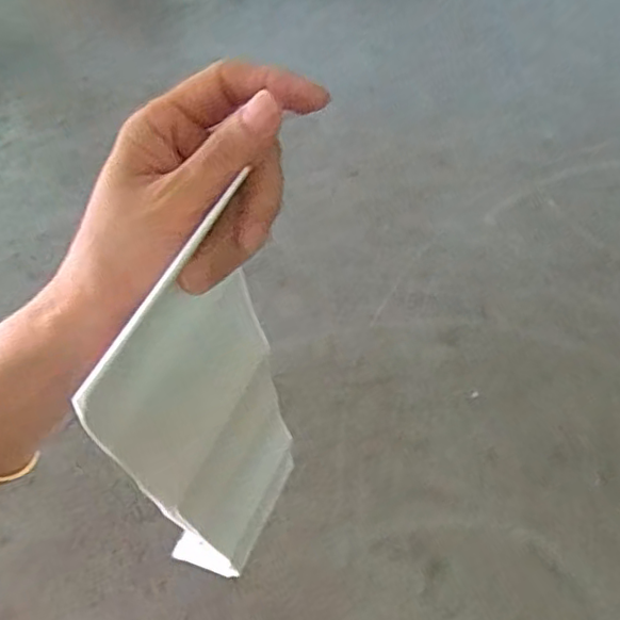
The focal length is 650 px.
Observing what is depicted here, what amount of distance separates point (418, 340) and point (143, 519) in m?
0.79

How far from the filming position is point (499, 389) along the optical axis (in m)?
1.60

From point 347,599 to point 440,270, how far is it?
3.074ft

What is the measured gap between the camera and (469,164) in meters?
2.10

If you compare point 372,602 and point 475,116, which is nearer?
point 372,602

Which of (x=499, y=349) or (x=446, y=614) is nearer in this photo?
(x=446, y=614)

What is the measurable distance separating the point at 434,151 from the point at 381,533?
1.26 meters

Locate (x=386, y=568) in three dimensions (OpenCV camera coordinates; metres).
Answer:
(0.158, 0.535, 1.354)

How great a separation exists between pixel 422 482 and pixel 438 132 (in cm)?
121.5

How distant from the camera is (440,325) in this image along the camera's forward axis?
1.71 meters

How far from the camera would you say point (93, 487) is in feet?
4.94

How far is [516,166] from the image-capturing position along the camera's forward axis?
81.67 inches

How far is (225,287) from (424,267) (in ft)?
5.28

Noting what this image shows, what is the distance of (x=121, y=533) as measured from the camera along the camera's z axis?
56.77 inches

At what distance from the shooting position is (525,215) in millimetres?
1965

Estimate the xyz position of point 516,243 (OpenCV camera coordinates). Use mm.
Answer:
(606, -196, 1923)

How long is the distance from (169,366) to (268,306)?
1.53 m

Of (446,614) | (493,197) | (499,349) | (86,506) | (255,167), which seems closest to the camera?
(255,167)

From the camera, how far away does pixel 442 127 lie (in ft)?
7.19

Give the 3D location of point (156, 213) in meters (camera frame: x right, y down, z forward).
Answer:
(-0.058, -0.036, 0.246)

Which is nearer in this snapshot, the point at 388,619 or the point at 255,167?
the point at 255,167

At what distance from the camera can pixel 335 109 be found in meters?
2.26

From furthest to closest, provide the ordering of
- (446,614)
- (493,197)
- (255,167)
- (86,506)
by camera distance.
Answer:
(493,197), (86,506), (446,614), (255,167)
